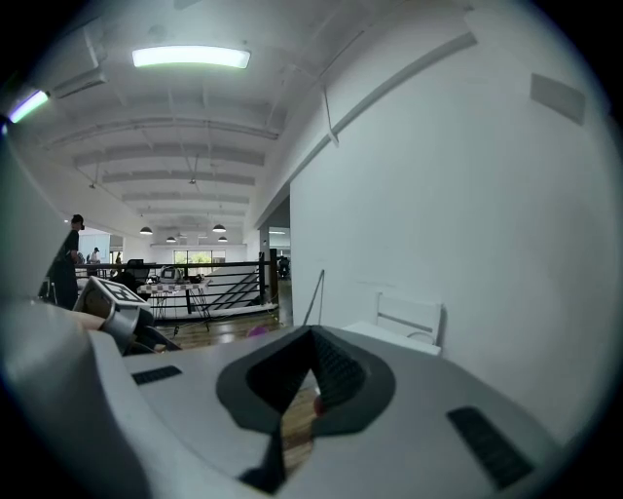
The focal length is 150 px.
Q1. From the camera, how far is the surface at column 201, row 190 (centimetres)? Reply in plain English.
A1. The distance from the camera to the surface at column 201, row 190 is 427.6 centimetres.

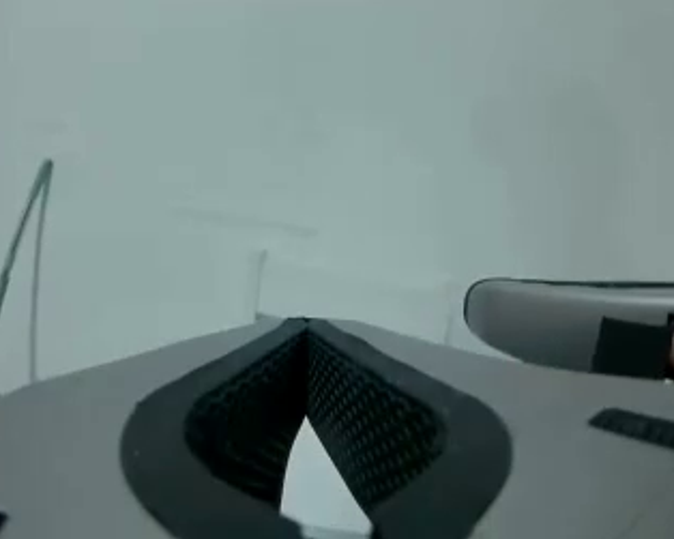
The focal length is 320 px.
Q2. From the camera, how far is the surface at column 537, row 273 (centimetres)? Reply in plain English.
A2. The distance from the camera to the surface at column 537, row 273 is 55.9 centimetres.

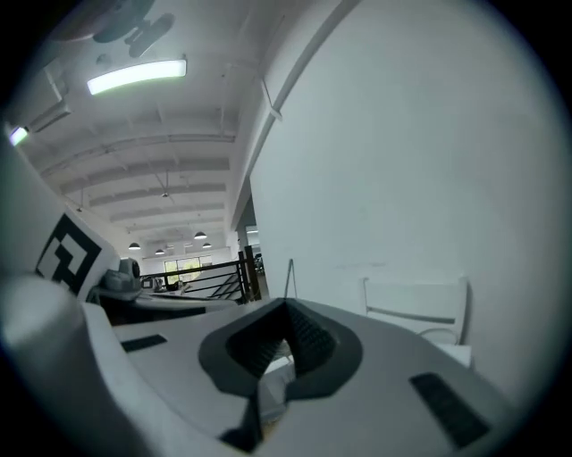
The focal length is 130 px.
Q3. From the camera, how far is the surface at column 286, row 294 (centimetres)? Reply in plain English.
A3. The distance from the camera to the surface at column 286, row 294 is 108.5 centimetres.

